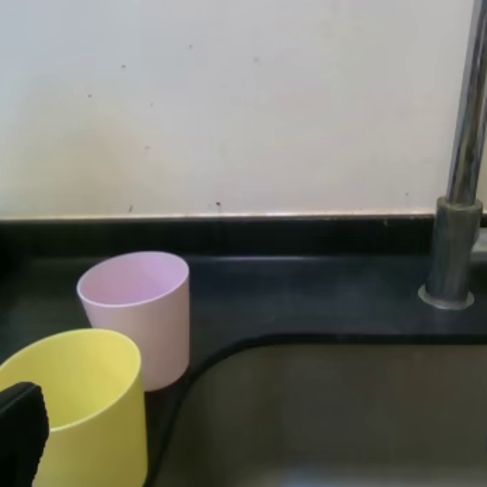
### A gripper starting at the camera moves straight at a fixed speed. Which of the yellow cup at x=83, y=362 or the faucet at x=466, y=244 takes more time to reach? Format: JSON
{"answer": "the faucet"}

### If the image is revealed gradually from the bottom up, which of the pink cup at x=132, y=287 or the yellow cup at x=83, y=362 appears first? Format: JSON
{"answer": "the yellow cup"}

### Which would a vertical shutter slit moving right-to-left across the frame expose last, the pink cup at x=132, y=287 or the faucet at x=466, y=244? Format: JSON
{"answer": "the pink cup"}

### Horizontally in the camera view, the space between the pink cup at x=132, y=287 and the faucet at x=466, y=244 lies on which side of the faucet at x=466, y=244, left or right? Format: JSON
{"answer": "left"}

